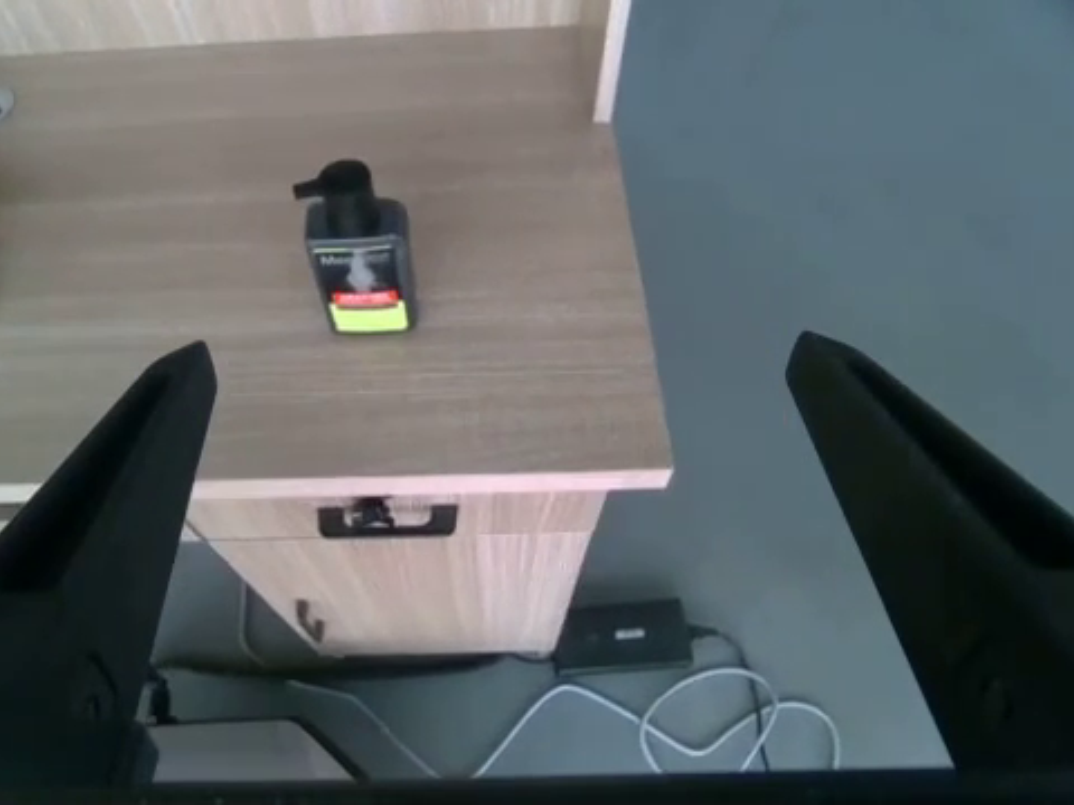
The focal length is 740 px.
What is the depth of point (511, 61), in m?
0.685
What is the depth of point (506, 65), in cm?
68.2
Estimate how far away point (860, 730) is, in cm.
102.6
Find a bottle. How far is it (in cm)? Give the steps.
Position in the image: (356, 222)
Opposite edges: (309, 260), (405, 238)
Apparent size = √((405 - 309)² + (260 - 238)²) = 98 px
Real size ≈ 6.2 cm
Depth = focal length × real size / apparent size = 740 × 6.2 / 98 = 46.8 cm
